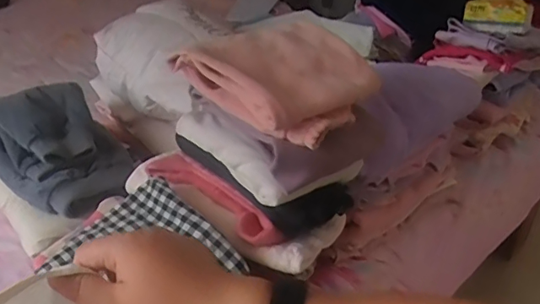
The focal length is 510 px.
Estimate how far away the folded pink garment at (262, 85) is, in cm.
63.2
